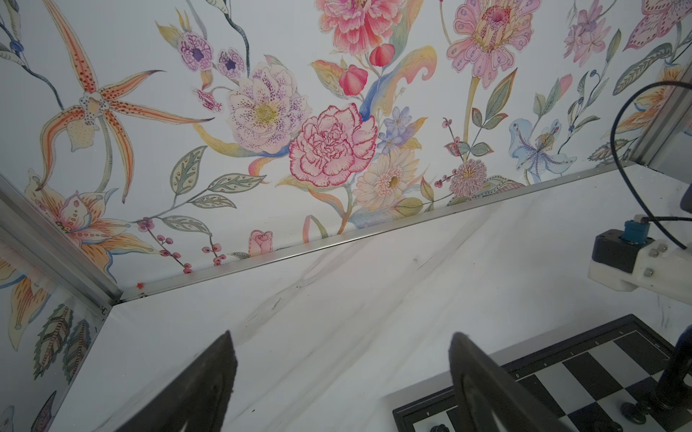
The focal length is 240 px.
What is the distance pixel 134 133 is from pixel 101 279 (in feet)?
0.87

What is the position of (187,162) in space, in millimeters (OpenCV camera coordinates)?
(-234, -67, 365)

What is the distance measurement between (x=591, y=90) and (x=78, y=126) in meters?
0.87

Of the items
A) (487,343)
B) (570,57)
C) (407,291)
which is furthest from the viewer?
(570,57)

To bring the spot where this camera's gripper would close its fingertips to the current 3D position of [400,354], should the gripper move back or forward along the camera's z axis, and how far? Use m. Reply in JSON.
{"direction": "forward", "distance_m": 0.213}

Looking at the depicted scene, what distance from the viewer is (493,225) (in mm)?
459

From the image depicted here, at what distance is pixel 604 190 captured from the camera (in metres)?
0.50

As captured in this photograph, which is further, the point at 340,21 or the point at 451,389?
the point at 340,21

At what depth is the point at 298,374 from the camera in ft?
0.99

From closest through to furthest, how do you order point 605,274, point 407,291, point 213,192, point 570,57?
point 605,274 → point 407,291 → point 213,192 → point 570,57

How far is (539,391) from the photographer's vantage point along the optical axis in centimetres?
25.0

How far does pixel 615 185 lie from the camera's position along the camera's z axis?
0.51 m

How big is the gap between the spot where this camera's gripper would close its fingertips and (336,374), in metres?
0.25

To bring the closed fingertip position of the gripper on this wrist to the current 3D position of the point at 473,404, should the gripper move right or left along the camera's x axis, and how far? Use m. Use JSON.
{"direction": "right", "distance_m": 0.044}

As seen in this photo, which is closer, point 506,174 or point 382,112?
point 382,112

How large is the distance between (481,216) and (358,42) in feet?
1.22

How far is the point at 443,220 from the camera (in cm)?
48.3

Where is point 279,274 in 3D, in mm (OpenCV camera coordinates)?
(-109, 104, 423)

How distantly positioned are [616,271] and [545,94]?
0.38 m

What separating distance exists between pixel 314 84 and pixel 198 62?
0.15 meters

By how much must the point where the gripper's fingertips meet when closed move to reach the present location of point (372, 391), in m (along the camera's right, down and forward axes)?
(0.035, 0.146, 0.187)

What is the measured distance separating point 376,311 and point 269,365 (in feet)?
0.52

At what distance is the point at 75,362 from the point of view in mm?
380

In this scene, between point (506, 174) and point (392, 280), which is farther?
point (506, 174)

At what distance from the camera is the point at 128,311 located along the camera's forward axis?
393mm

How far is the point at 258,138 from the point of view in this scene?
1.231ft

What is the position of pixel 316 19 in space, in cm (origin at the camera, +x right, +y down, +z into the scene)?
(-3.4, -23.2, 31.6)
